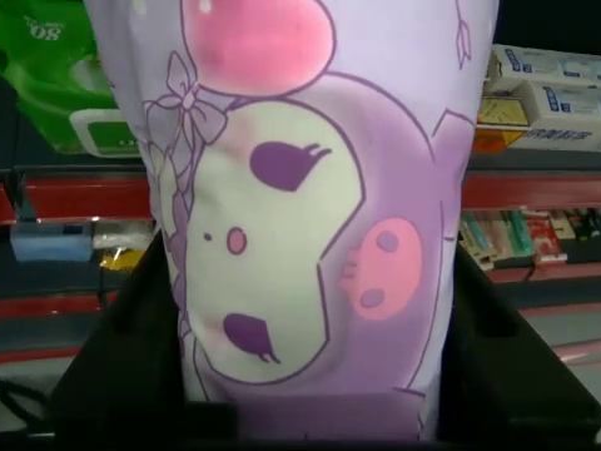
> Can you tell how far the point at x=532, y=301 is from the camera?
about 1.22 meters
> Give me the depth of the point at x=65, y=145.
about 0.26 meters
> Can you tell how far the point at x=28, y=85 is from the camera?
about 0.20 meters
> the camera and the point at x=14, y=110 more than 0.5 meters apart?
no
